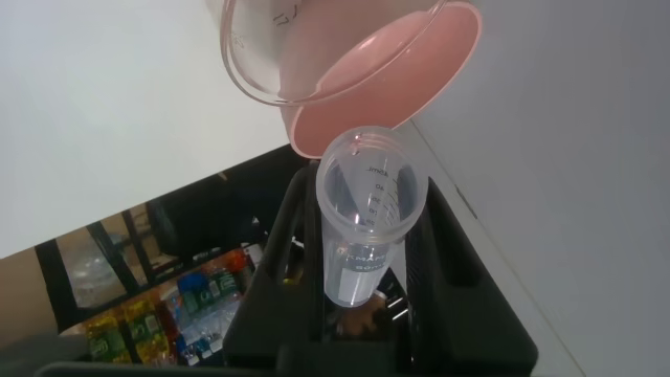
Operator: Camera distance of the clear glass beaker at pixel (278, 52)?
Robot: The clear glass beaker at pixel (278, 52) lies at roughly 25.7 cm from the camera.
